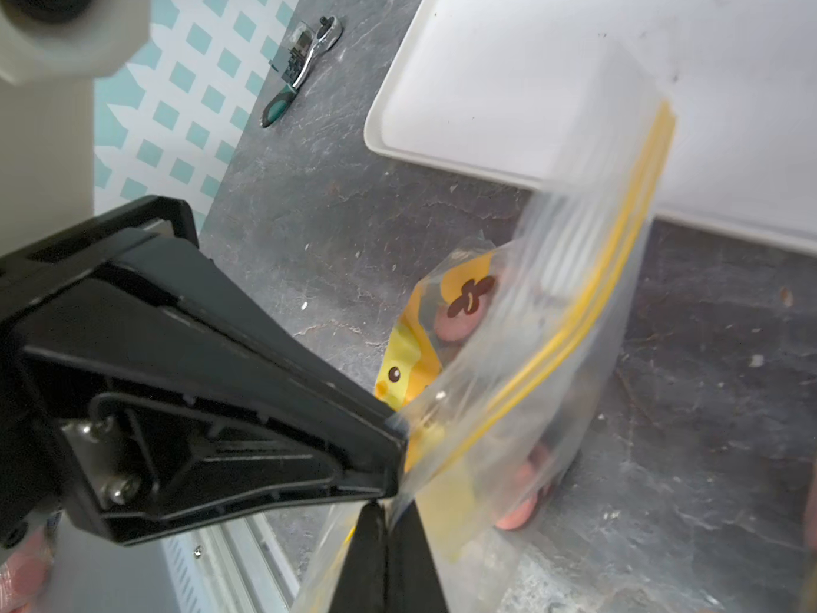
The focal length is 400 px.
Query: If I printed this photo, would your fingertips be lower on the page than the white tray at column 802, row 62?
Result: yes
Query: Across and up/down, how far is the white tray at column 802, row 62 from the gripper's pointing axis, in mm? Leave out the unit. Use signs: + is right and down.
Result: 172, -99
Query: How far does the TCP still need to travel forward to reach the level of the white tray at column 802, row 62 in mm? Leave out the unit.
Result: 127
